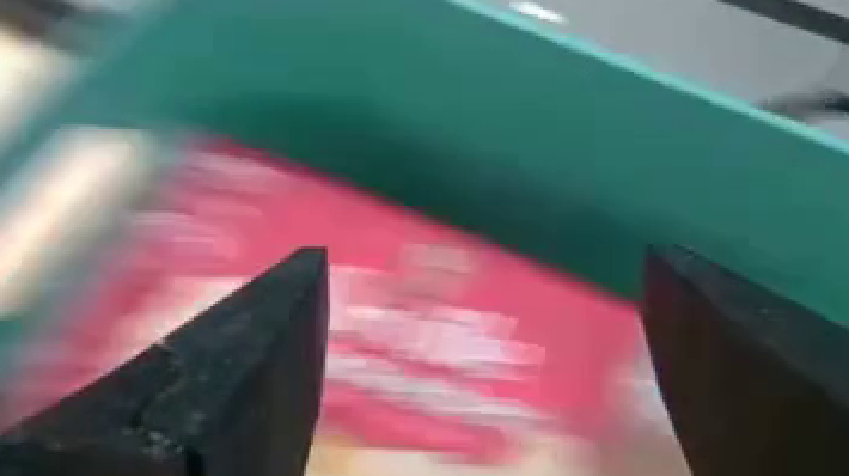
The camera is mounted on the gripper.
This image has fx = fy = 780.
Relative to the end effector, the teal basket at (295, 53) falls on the left.
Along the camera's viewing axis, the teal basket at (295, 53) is 22.2 cm out.
